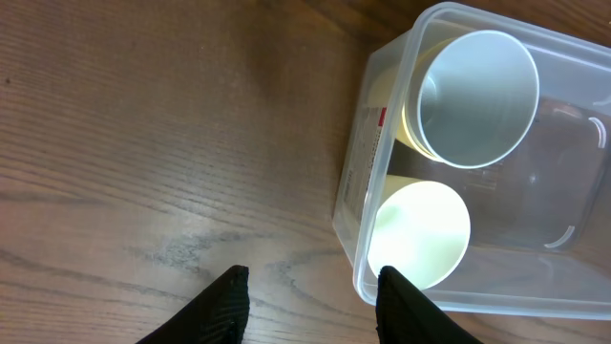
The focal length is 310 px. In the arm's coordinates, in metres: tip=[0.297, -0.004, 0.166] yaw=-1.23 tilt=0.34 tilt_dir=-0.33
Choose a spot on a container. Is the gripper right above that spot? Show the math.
Container: at (533, 270)
Where the gripper would land: (262, 175)
Error right in the image ≈ 0.307 m
Error up in the image ≈ -0.124 m
Image right, in the arm's axes = (cos(yaw), sin(yaw)) = (cos(-1.23), sin(-1.23)) = (0.334, -0.942)
Image up, in the arm's axes = (-sin(yaw), cos(yaw)) = (0.942, 0.334)
Move = error right × image right + error up × image up = 0.307 × (0.334, -0.942) + (-0.124) × (0.942, 0.334) = (-0.014, -0.331) m
Goal = tip + move = (0.297, -0.004) + (-0.014, -0.331) = (0.283, -0.335) m
Distance to move = √((-0.014)² + (-0.331)²) = 0.331 m
Lined up (within 0.02 m)? 0.331 ≥ 0.02, so no
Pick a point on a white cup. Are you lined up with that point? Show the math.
White cup: at (421, 234)
Where the gripper would land: (262, 175)
Error right in the image ≈ 0.100 m
Error up in the image ≈ -0.028 m
Image right, in the arm's axes = (cos(yaw), sin(yaw)) = (cos(-1.23), sin(-1.23)) = (0.334, -0.942)
Image up, in the arm's axes = (-sin(yaw), cos(yaw)) = (0.942, 0.334)
Move = error right × image right + error up × image up = 0.100 × (0.334, -0.942) + (-0.028) × (0.942, 0.334) = (0.007, -0.104) m
Goal = tip + move = (0.297, -0.004) + (0.007, -0.104) = (0.304, -0.108) m
Distance to move = √(0.007² + (-0.104)²) = 0.104 m
Lined up (within 0.02 m)? 0.104 ≥ 0.02, so no
